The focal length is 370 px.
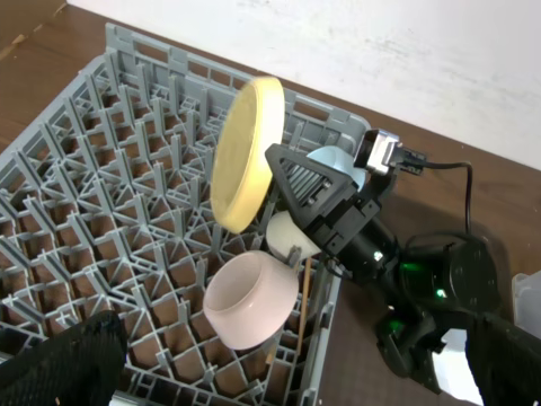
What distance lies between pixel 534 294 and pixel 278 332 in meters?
0.409

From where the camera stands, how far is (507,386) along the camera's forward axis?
77 millimetres

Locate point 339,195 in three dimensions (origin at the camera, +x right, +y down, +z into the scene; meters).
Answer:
(0.064, -0.007, 0.335)

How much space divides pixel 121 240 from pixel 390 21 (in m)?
0.552

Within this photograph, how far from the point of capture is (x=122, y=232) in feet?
1.705

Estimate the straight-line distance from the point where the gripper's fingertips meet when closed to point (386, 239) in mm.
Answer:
276

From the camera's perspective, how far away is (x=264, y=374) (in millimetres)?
463

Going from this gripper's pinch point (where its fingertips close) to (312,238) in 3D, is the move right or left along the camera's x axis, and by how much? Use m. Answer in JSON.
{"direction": "right", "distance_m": 0.034}

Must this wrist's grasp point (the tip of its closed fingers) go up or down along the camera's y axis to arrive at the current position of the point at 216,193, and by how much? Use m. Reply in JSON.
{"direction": "up", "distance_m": 0.044}

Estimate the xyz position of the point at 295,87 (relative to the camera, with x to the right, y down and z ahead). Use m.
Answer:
(0.053, -0.238, 0.754)

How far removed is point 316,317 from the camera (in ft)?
1.563

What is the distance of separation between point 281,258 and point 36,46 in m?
0.616

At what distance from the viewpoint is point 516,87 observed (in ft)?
2.056

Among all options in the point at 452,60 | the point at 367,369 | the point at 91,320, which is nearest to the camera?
the point at 91,320

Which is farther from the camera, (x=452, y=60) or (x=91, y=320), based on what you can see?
(x=452, y=60)

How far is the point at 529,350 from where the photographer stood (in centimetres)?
6.9

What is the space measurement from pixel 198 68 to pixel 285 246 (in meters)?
0.361

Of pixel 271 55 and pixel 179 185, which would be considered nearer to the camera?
pixel 179 185

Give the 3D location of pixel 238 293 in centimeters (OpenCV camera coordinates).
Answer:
(-3.5, 10.1, 41.0)

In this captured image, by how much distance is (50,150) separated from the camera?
22.57 inches

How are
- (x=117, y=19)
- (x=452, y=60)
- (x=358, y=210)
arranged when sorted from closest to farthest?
(x=358, y=210)
(x=452, y=60)
(x=117, y=19)

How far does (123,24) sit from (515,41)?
0.741 m

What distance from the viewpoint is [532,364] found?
6.7 cm

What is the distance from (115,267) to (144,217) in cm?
7.9

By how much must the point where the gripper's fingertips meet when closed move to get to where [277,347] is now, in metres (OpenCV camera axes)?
(0.006, 0.155, 0.381)

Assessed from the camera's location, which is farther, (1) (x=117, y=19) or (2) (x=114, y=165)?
(1) (x=117, y=19)

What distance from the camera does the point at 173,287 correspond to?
496 mm
